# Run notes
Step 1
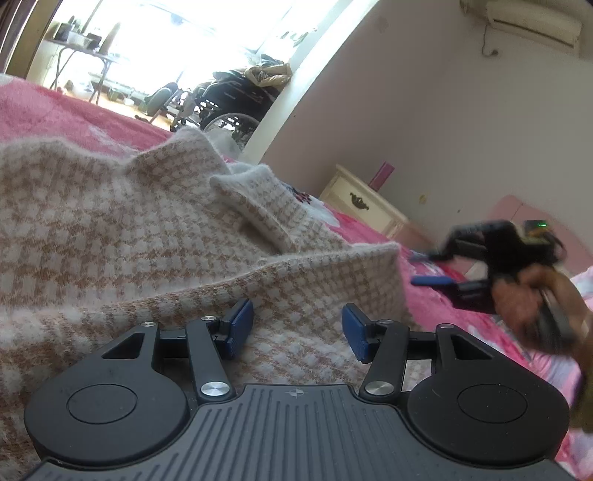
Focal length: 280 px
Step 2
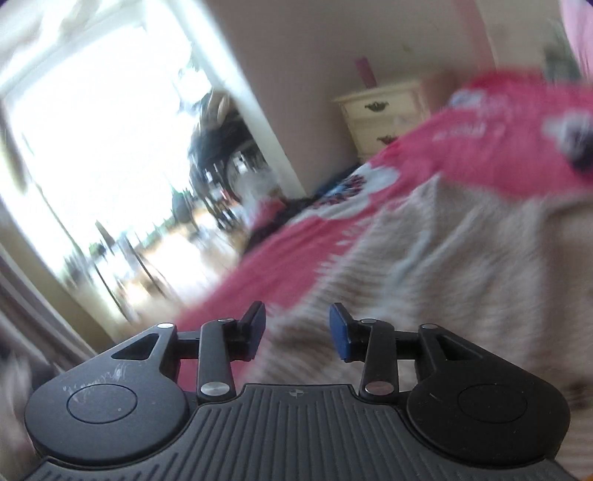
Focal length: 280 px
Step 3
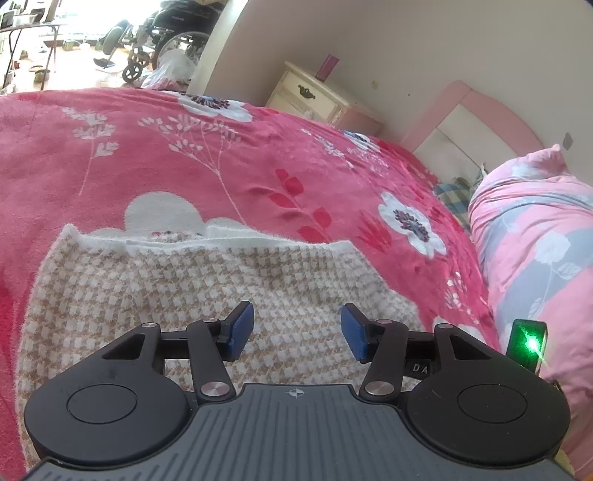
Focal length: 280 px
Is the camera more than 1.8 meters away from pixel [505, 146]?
no

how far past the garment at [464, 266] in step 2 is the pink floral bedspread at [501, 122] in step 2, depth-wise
0.25 meters

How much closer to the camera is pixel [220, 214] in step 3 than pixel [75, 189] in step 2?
1.74 meters

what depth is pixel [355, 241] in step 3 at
0.50 meters

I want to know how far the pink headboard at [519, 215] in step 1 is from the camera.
1.02 meters

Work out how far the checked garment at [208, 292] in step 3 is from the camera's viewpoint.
0.23 meters

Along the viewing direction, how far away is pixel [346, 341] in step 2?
0.10 meters

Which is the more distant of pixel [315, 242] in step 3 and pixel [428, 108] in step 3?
pixel [428, 108] in step 3

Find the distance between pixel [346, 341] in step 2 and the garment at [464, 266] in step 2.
0.23 meters

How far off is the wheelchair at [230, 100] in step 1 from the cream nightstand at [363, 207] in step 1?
1.09 meters

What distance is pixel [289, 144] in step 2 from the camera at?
1.50 meters

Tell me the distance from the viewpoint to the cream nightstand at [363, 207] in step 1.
1.31 meters

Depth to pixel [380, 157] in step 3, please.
0.98 meters

